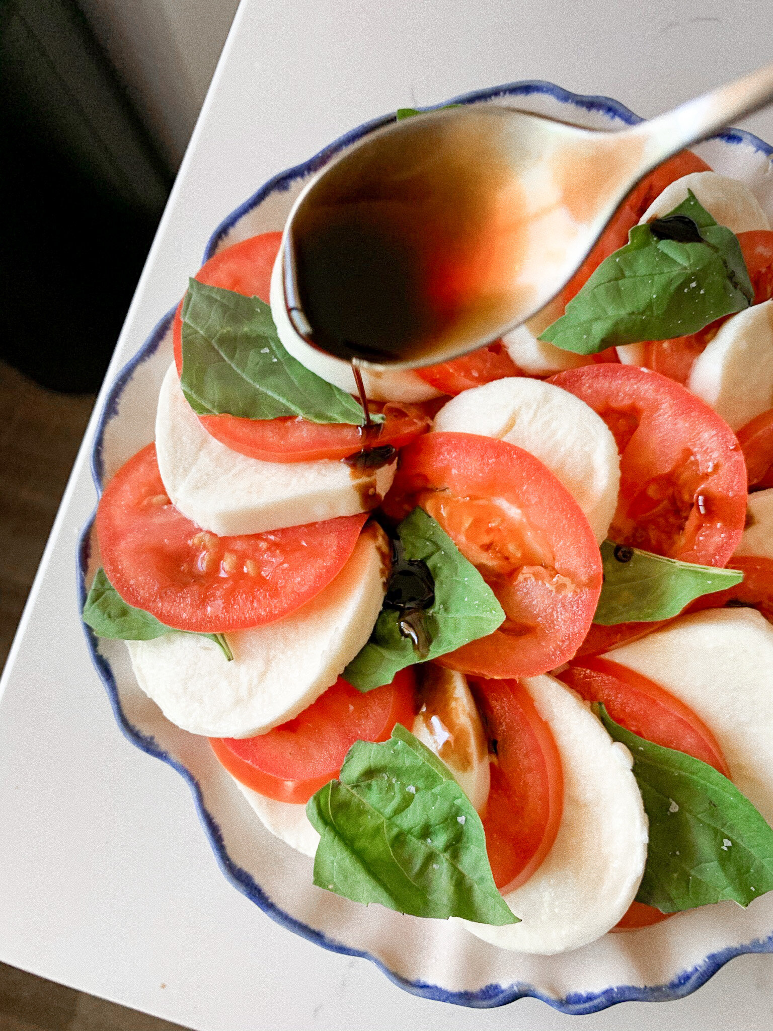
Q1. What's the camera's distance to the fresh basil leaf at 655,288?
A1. about 331 millimeters

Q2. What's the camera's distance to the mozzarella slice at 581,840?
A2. about 336 millimeters

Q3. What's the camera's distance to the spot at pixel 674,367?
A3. about 345 millimeters

